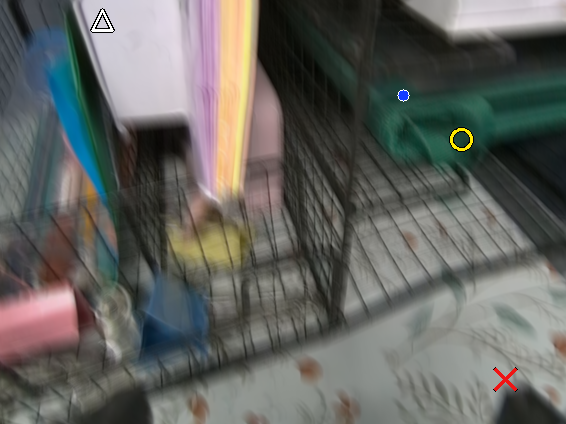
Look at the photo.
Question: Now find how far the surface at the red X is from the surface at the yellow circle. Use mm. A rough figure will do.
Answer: ~125 millimetres

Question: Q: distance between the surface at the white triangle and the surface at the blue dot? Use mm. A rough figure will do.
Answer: ~135 millimetres

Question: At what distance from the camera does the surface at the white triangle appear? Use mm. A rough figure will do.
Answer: ~167 millimetres

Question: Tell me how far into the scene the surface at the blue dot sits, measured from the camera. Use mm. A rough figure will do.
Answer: ~167 millimetres

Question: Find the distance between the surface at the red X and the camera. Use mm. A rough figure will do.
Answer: ~193 millimetres

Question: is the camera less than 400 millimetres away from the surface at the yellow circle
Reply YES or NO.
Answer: YES

